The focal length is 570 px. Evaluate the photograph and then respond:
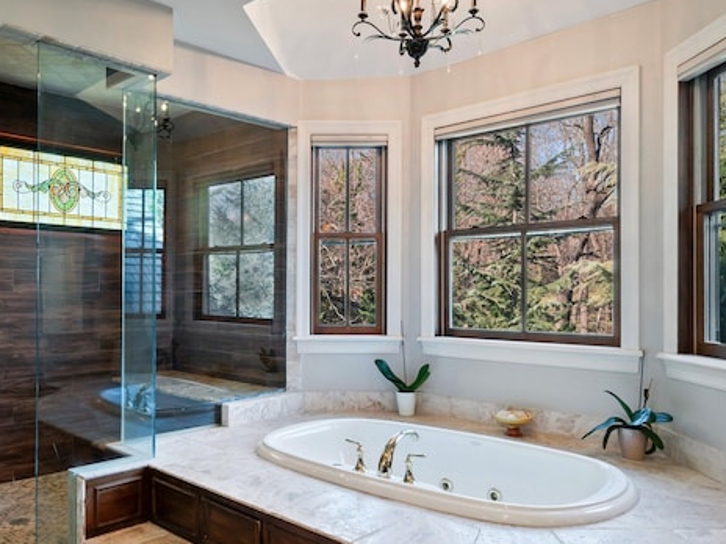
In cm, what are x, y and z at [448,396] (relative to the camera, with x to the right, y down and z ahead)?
(55, 82, 384)

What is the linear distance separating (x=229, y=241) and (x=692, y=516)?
10.6 ft

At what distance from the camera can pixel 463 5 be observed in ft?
11.4

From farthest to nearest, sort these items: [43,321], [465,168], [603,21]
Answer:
[465,168], [603,21], [43,321]

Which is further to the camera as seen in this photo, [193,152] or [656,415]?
[193,152]

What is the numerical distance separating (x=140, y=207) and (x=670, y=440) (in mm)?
3008

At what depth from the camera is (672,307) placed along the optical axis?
298 centimetres

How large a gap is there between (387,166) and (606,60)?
4.70 ft

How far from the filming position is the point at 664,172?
3045mm

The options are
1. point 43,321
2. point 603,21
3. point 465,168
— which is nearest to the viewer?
point 43,321

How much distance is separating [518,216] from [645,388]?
120 centimetres

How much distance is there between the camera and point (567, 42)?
3.42 m

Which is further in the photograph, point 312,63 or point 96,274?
point 312,63

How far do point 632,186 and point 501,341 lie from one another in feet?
3.74

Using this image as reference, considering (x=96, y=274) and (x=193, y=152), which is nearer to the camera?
(x=96, y=274)

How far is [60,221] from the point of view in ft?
9.53

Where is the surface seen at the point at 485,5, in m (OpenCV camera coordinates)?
(0.72, -1.58, 3.50)

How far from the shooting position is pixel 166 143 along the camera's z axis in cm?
379

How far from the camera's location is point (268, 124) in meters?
3.94

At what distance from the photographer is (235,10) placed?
3.00 meters

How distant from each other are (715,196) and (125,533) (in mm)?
3186

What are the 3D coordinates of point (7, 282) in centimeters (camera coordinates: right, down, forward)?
(-230, 6, 351)

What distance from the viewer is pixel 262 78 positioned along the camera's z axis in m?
3.80
